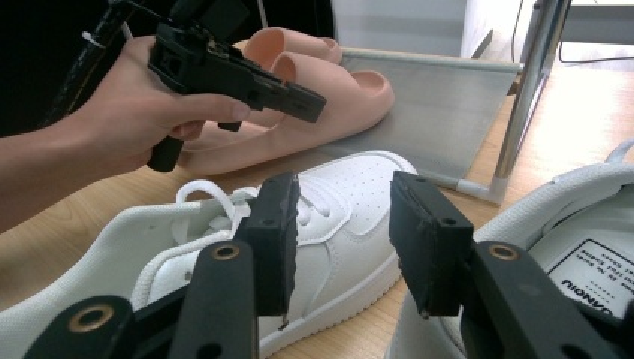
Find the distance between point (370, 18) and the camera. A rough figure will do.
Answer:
approximately 1.78m
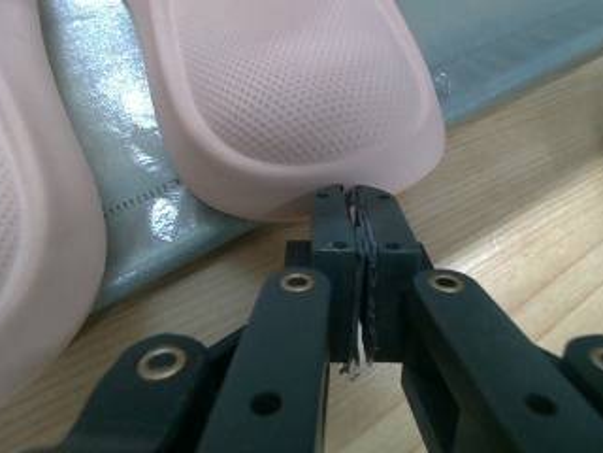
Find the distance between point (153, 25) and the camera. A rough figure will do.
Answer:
approximately 0.14m
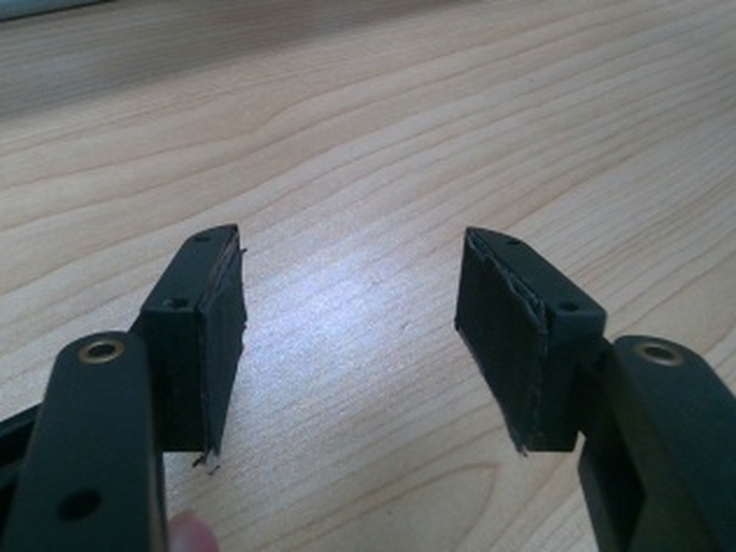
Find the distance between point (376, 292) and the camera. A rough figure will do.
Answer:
approximately 0.15m
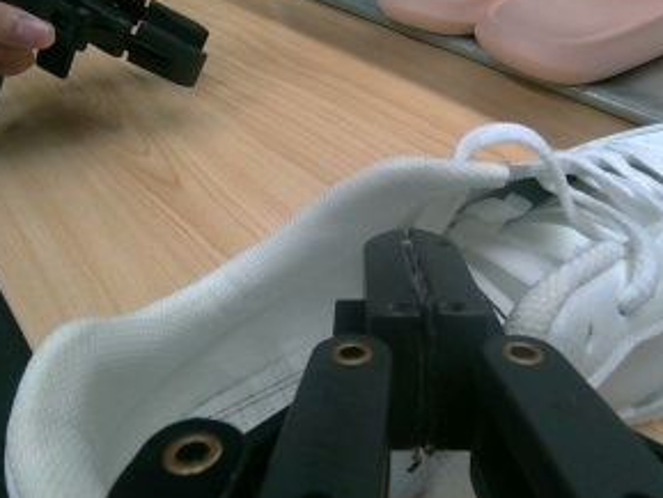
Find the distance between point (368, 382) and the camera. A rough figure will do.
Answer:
approximately 0.07m
